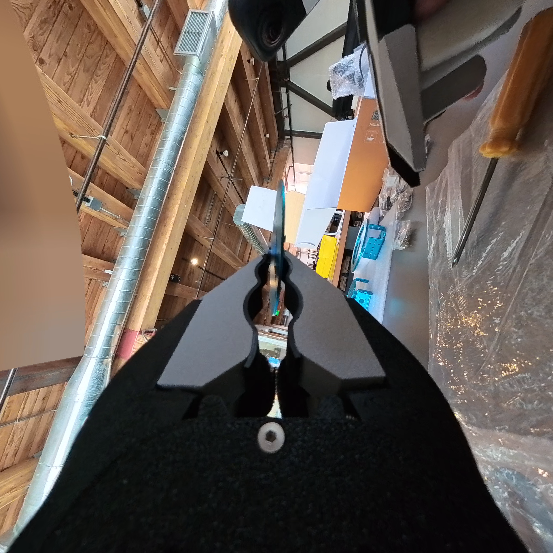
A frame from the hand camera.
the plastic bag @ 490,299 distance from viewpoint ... 13.7 centimetres.
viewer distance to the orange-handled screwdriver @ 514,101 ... 13.4 centimetres.
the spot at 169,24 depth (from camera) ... 310.8 centimetres.
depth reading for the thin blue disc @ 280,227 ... 10.9 centimetres.
